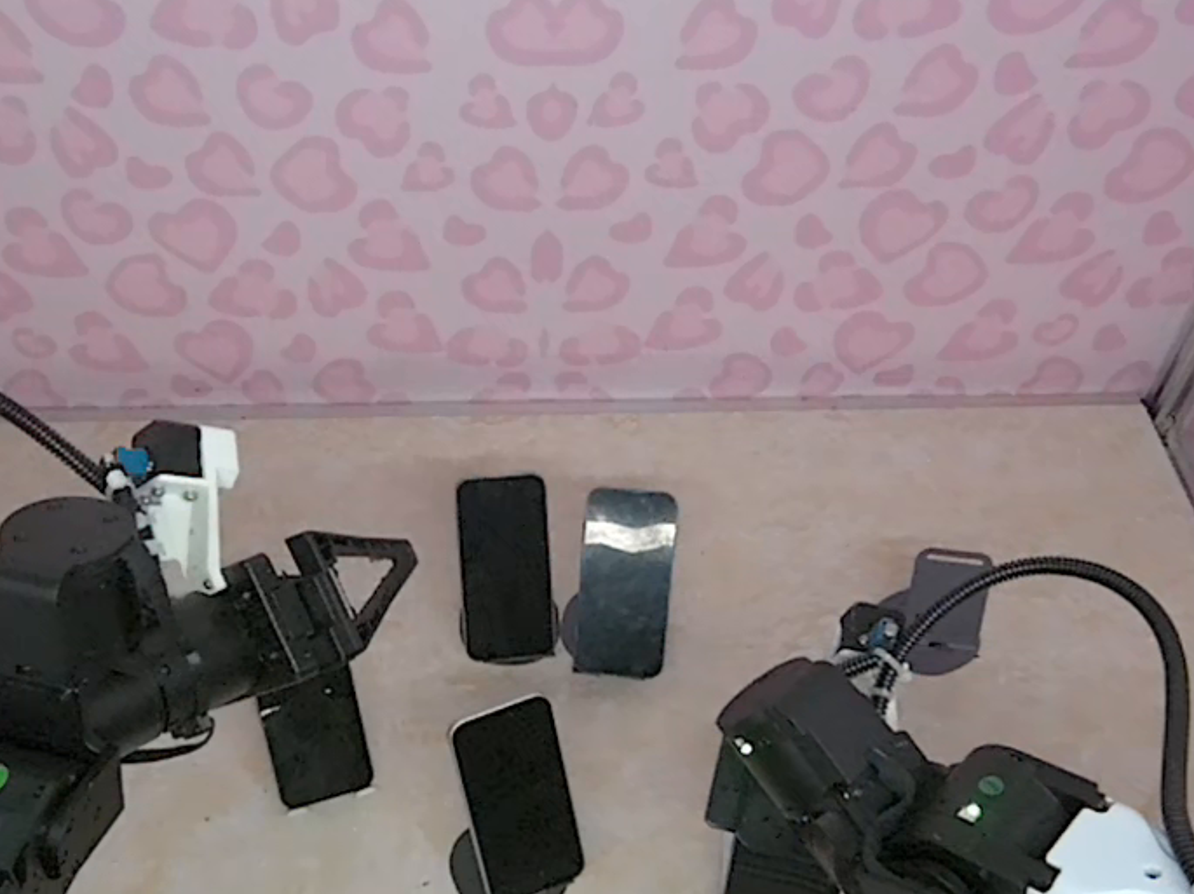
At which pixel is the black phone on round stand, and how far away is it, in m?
(511, 762), 0.837 m
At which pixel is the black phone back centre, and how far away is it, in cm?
(504, 528), 99.5 cm
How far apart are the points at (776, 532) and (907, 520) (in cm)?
11.9
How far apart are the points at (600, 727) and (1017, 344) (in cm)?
56.0
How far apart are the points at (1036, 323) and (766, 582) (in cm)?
37.2
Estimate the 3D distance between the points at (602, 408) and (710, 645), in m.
0.291
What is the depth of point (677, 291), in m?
1.167
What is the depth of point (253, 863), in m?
0.944
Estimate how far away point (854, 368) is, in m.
1.243
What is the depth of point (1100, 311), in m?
1.194
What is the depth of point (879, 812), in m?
0.606
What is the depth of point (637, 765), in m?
0.993
